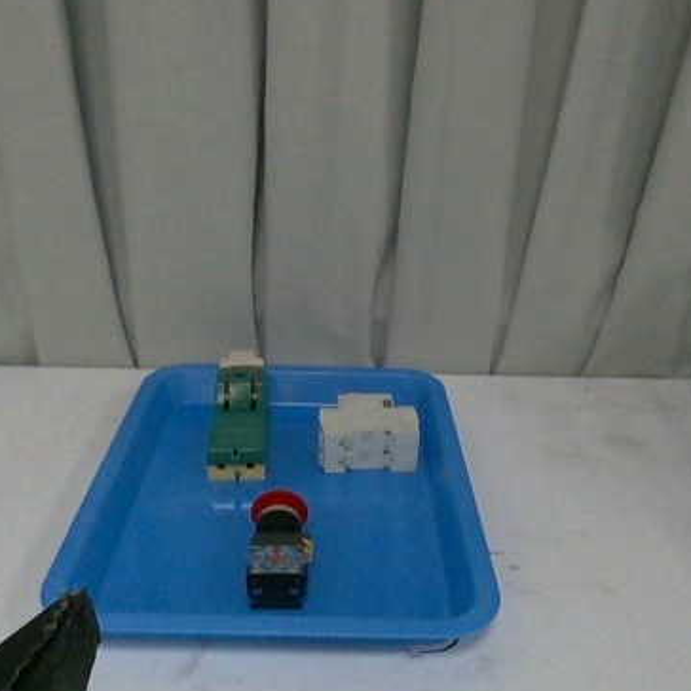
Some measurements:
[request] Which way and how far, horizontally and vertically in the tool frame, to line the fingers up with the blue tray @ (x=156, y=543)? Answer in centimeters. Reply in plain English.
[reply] Move the gripper 12.0 cm to the left and 24.6 cm down.
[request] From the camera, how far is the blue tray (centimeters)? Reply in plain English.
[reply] Close to 51.2 cm.
